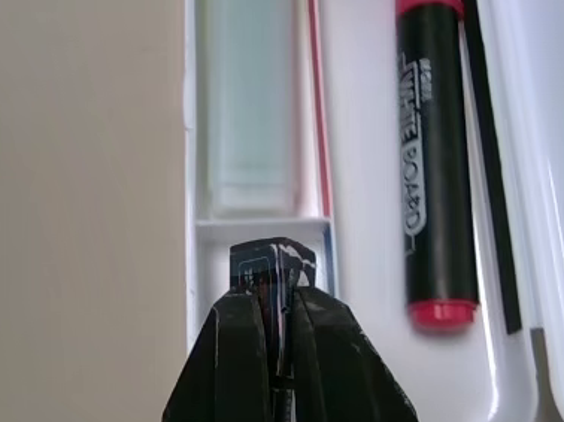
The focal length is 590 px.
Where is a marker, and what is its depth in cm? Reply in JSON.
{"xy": [434, 161], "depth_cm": 15.4}
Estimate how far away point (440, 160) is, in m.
0.154
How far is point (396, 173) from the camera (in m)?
0.167
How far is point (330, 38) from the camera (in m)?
0.178
